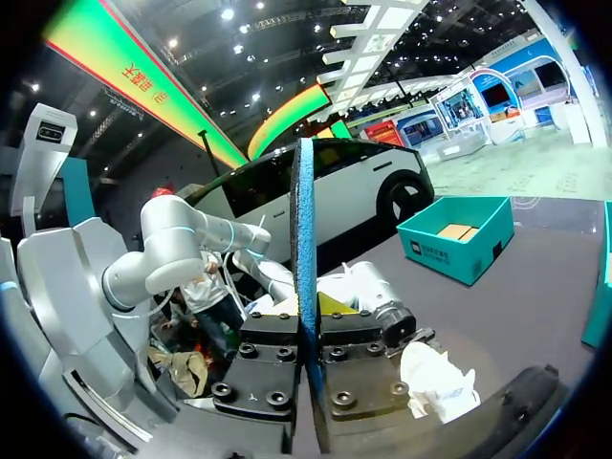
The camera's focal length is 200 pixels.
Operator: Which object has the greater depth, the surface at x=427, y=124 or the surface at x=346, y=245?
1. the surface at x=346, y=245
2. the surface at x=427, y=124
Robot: 2.
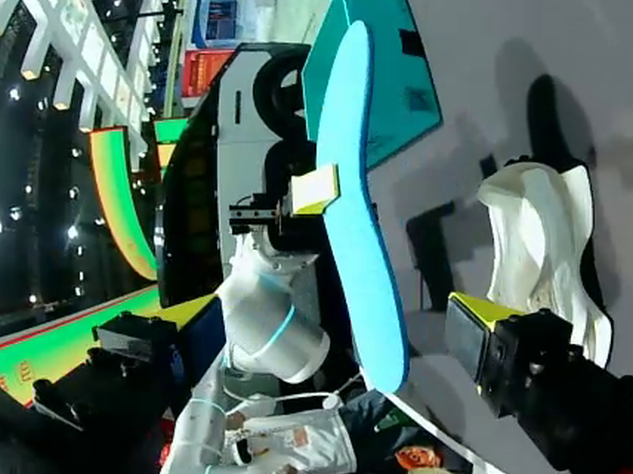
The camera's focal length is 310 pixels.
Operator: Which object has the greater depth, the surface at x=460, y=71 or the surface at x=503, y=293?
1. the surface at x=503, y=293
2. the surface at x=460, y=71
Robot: 2.
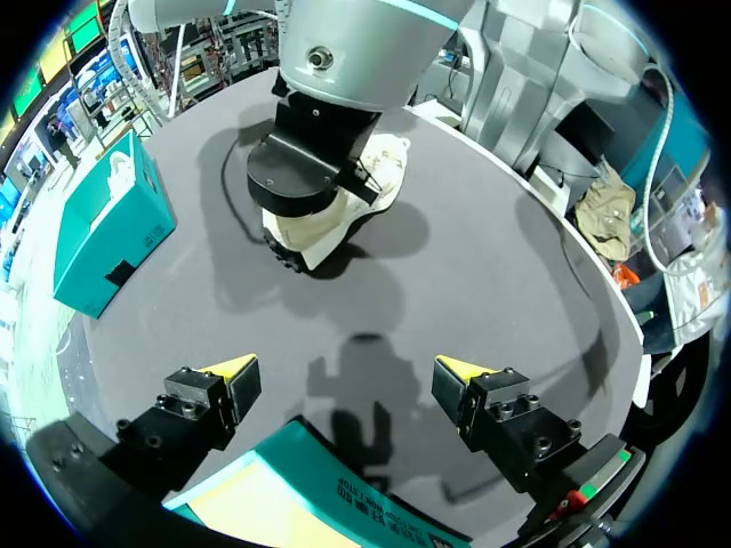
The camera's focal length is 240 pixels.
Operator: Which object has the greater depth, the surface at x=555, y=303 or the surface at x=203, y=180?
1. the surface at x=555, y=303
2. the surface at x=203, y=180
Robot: 2.
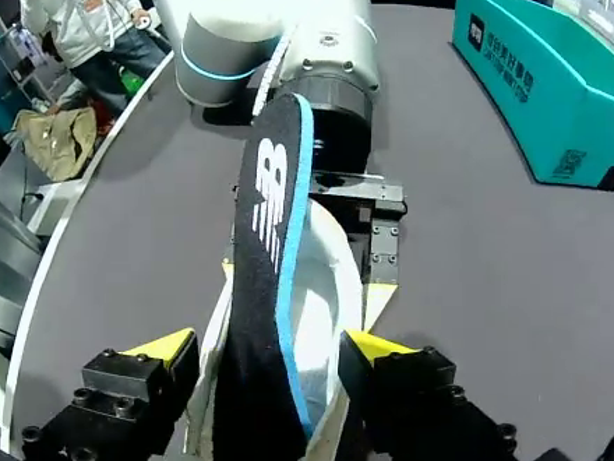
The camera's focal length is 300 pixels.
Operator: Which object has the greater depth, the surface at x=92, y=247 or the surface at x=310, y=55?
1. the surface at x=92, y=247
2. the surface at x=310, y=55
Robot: 1.
